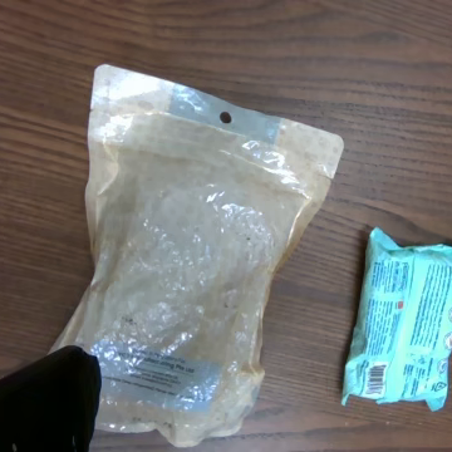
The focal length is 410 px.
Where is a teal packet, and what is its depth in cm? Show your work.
Position in the image: (417, 275)
Endpoints: (394, 401), (422, 246)
Span in pixels = sqrt((422 - 394)**2 + (401 - 246)**2) = 158 px
Actual span ~ 11.5 cm
Depth = focal length * actual span / span in pixels = 410 * 11.5 / 158 = 29.8 cm
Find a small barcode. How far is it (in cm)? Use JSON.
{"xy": [376, 382], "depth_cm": 28.8}
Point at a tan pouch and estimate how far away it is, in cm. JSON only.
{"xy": [214, 171], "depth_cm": 25.0}
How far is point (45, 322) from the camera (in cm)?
27.2
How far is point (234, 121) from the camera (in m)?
0.256
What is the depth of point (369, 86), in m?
0.289
